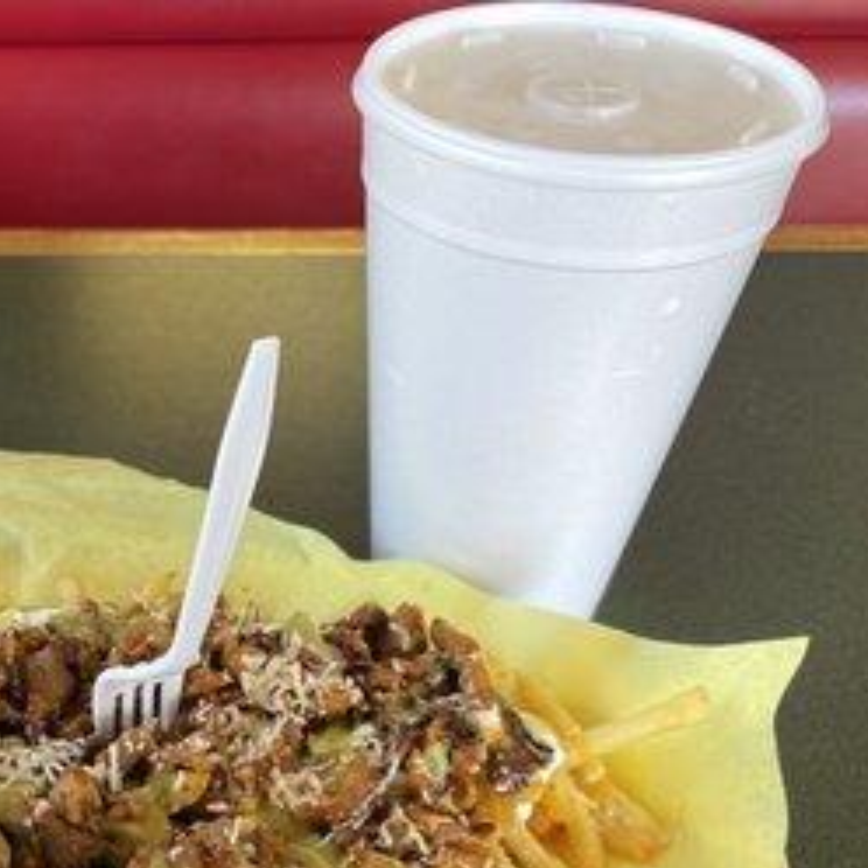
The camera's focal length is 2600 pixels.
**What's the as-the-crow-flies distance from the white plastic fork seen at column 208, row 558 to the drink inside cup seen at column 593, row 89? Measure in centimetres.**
~16.9 centimetres

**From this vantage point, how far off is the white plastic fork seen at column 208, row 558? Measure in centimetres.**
~63.5 centimetres

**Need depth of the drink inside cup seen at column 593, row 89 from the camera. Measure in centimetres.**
~68.4 centimetres

